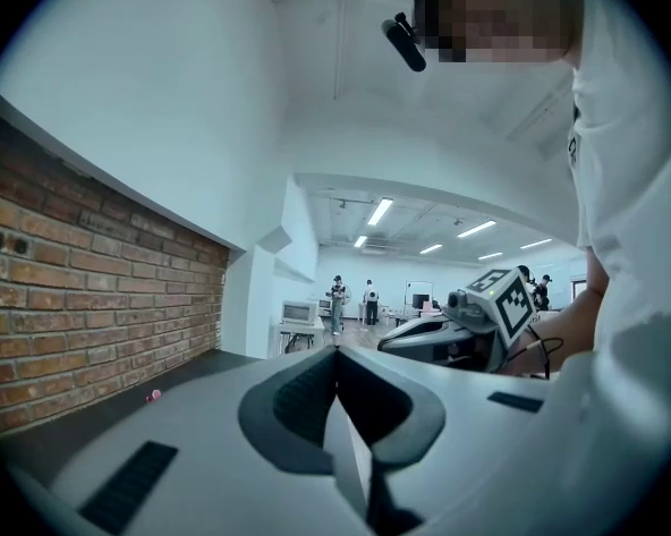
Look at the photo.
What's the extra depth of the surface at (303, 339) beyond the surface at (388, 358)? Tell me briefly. It's 3.49 m deeper.
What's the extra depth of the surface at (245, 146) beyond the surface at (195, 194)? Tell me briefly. It's 0.29 m deeper.
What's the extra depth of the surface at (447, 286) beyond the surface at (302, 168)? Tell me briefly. It's 3.54 m deeper.
